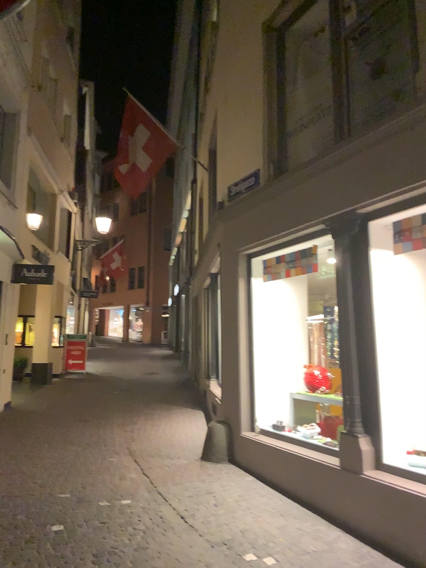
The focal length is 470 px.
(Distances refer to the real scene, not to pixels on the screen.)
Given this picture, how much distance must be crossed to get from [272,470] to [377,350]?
173 cm

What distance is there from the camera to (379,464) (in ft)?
13.2

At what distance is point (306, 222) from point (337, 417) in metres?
2.06

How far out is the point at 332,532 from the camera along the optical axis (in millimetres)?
3947

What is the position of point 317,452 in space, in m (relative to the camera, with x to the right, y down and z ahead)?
(1.02, 1.69, 4.56)

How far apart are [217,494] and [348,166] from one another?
3.38 meters

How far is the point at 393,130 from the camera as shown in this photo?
378 cm

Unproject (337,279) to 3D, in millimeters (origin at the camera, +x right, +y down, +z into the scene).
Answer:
(1193, 16, 4500)

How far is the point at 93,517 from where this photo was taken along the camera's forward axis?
4012 millimetres

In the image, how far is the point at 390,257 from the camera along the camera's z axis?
4.37m

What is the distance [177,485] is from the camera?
4.83 meters

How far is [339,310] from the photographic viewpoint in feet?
14.5

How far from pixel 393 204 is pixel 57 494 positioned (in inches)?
158

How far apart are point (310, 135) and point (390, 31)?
1.19 metres

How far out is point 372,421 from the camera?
415cm

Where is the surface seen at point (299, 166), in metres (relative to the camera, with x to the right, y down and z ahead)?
(0.91, -1.16, 4.90)

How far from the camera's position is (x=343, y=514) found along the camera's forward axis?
404cm
